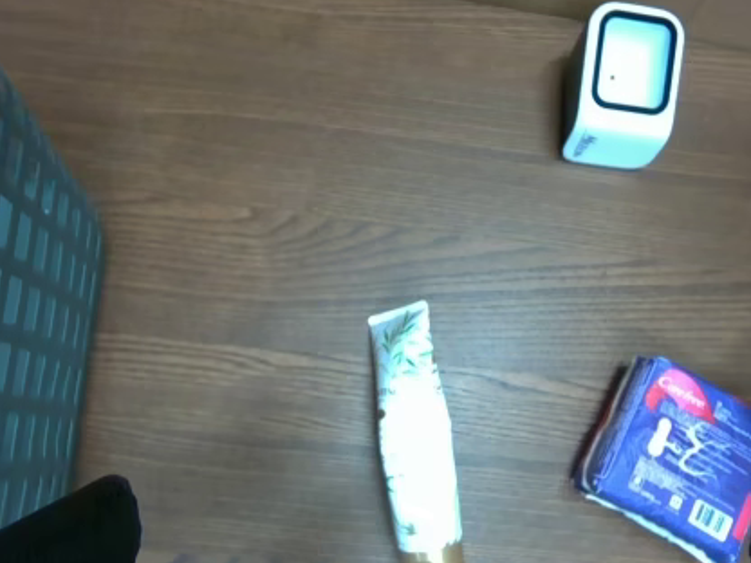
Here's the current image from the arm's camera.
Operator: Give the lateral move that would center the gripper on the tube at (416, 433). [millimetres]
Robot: Roughly 16 mm to the left for the tube at (416, 433).
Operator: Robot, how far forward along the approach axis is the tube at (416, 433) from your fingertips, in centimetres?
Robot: Around 28.1 cm forward.
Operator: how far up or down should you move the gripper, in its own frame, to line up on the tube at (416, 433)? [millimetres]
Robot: The up/down move of the end effector in its own frame that lines it up with the tube at (416, 433) is 210 mm down.
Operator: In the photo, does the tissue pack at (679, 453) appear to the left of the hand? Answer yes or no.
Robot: no
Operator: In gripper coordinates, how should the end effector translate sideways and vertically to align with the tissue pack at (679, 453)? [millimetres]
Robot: The sideways and vertical offset from the gripper's axis to the tissue pack at (679, 453) is 190 mm to the right and 235 mm down.
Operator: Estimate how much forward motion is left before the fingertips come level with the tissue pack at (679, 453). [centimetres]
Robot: Roughly 28.8 cm ahead of the tips.
